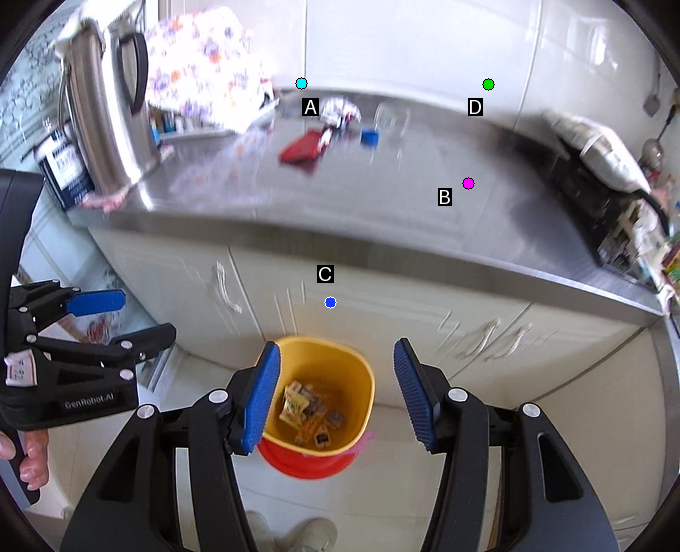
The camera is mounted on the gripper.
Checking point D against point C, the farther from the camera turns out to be point D.
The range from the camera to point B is 35cm.
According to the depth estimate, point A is 56cm from the camera.
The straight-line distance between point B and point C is 28cm.
